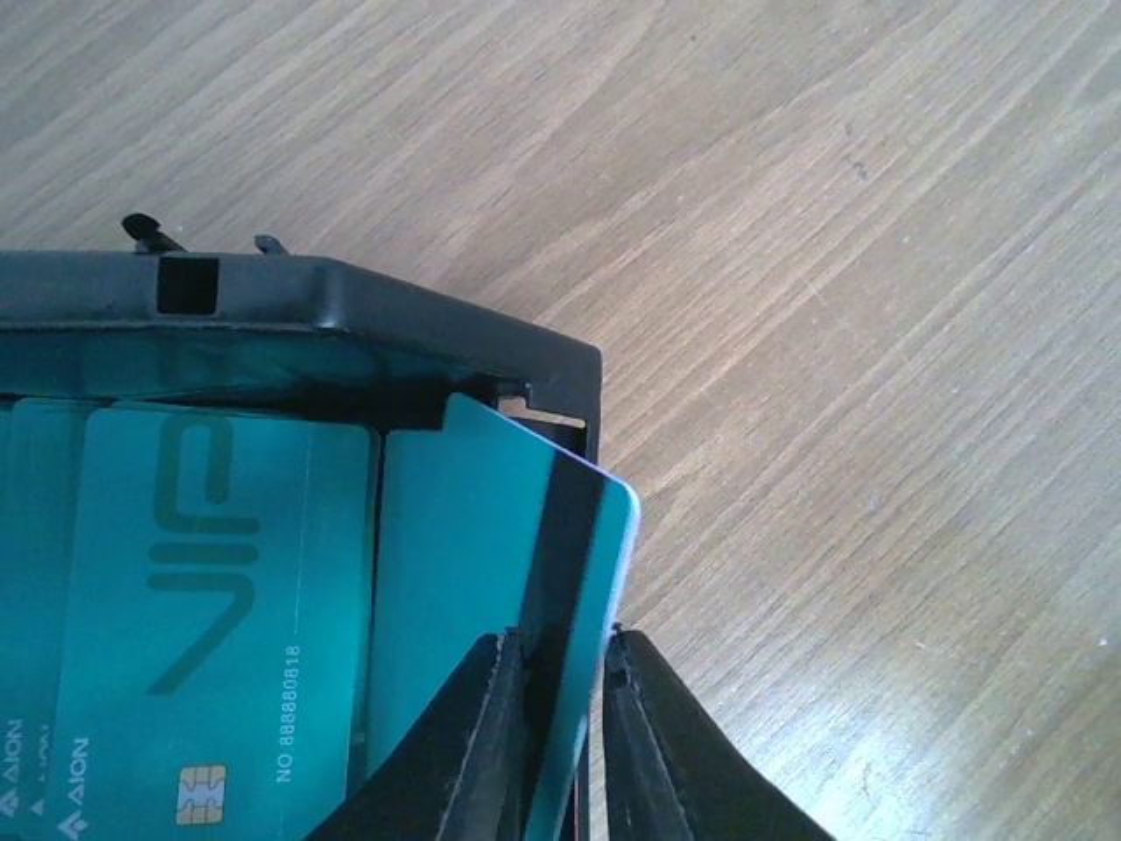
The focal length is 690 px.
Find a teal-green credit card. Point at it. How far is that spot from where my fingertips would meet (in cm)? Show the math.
Where the fingertips would meet: at (563, 674), depth: about 9.5 cm
Teal-green credit card: at (216, 603), depth: about 12.9 cm
Forward = object depth - fingertip depth = 12.9 - 9.5 = 3.4 cm
Right of the fingertips: about -6.5 cm
Down from the fingertips: about -0.1 cm
Total distance = sqrt(forward^2 + right^2 + down^2) = sqrt(3.4^2 + (-6.5)^2 + (-0.1)^2) = 7.3 cm
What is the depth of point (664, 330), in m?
0.16
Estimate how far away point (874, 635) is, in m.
0.16
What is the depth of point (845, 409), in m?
0.17
